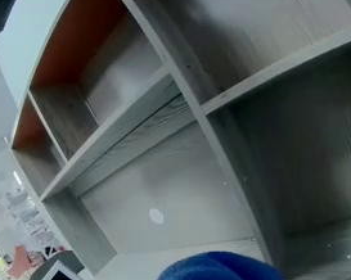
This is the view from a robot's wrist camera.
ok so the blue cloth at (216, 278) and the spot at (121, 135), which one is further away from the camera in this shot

The spot at (121, 135)

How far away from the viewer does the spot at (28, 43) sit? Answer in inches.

22.3 inches

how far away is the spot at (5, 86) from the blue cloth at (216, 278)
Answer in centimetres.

305.2 centimetres

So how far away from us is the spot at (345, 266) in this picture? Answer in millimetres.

181 millimetres

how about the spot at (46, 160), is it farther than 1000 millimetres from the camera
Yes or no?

No

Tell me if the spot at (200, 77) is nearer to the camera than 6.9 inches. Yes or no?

No

